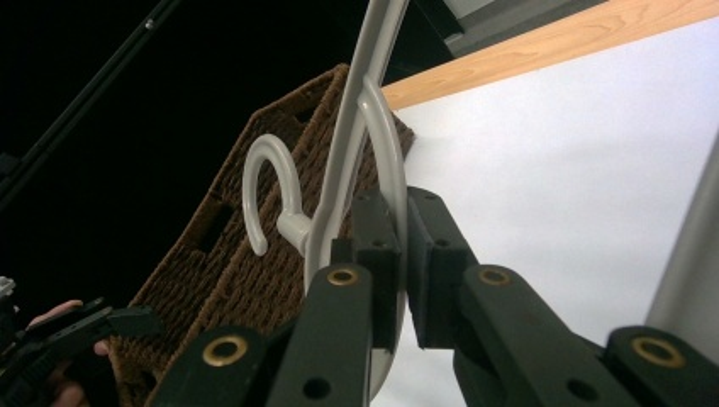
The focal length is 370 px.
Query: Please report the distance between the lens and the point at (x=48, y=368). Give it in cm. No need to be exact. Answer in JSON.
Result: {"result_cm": 27}
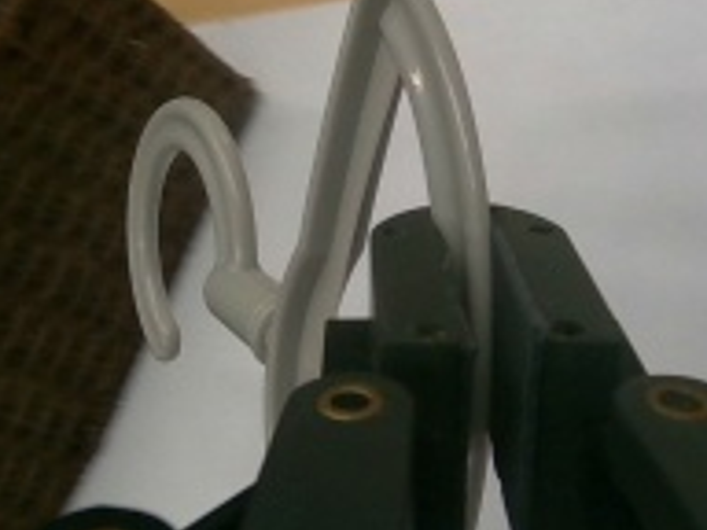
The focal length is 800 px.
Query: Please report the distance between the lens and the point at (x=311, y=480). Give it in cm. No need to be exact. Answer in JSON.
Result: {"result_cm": 6}
